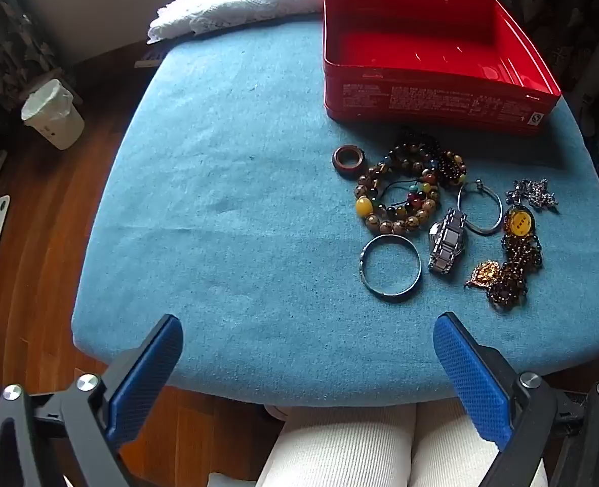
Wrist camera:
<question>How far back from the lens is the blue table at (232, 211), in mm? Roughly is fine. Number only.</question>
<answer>271</answer>
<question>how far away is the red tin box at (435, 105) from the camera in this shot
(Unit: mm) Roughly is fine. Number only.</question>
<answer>255</answer>
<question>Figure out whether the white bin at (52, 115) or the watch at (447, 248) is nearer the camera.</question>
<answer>watch</answer>
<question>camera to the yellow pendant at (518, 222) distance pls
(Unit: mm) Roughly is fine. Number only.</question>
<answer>227</answer>
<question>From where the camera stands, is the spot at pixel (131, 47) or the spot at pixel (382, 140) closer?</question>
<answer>spot at pixel (382, 140)</answer>
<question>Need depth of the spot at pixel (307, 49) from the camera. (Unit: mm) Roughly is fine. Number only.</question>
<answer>345</answer>
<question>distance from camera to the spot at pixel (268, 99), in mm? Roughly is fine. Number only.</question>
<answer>317</answer>
